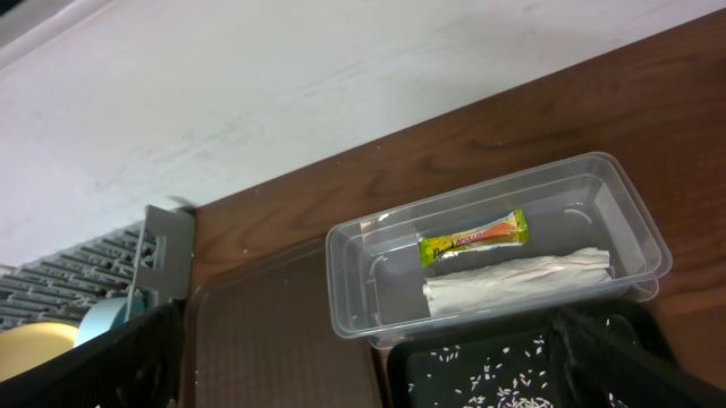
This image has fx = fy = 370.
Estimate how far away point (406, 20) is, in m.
0.44
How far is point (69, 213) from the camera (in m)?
0.67
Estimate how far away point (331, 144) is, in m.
0.61
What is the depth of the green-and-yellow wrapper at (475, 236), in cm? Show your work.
True size ≈ 13.1 cm
Opposite edges: (420, 250), (526, 225)
Size in pixels = √((526 − 420)² + (250 − 225)²) = 109 px
Depth = focal length × true size ÷ size in pixels = 370 × 13.1 ÷ 109 = 44.5 cm
